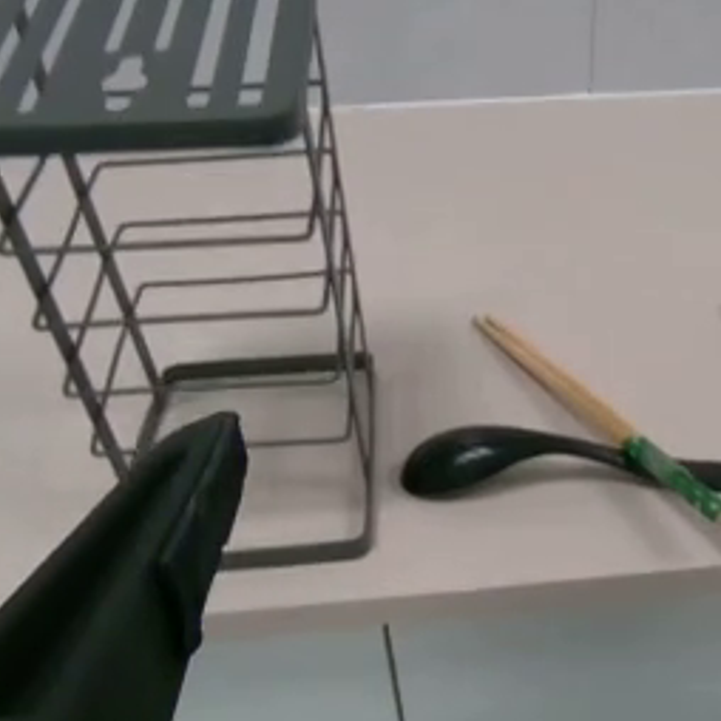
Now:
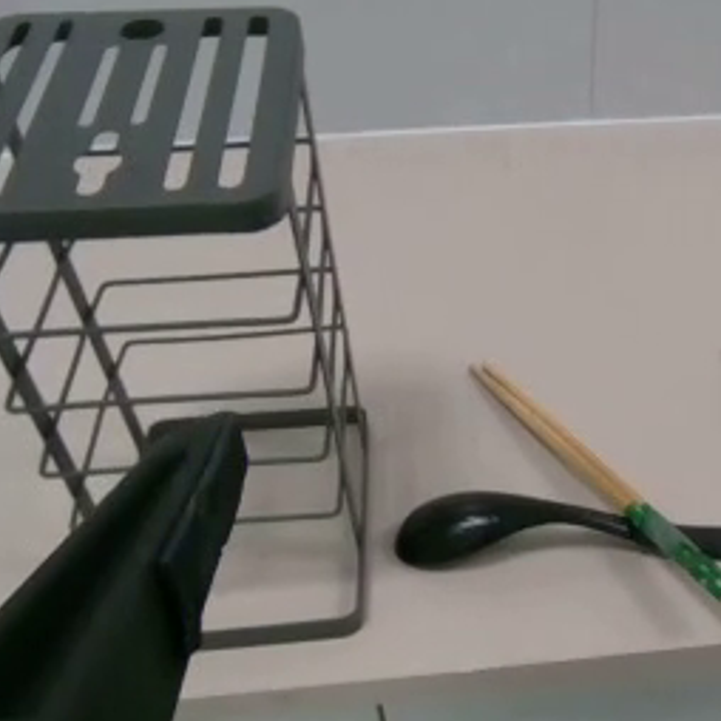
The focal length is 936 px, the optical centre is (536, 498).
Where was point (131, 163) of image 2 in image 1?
[156, 83]
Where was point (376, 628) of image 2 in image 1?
[382, 552]
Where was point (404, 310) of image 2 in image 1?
[408, 266]
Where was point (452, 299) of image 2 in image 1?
[455, 256]
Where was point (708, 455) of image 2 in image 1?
[703, 397]
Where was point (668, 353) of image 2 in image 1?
[665, 305]
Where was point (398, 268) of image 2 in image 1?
[402, 228]
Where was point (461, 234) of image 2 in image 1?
[463, 197]
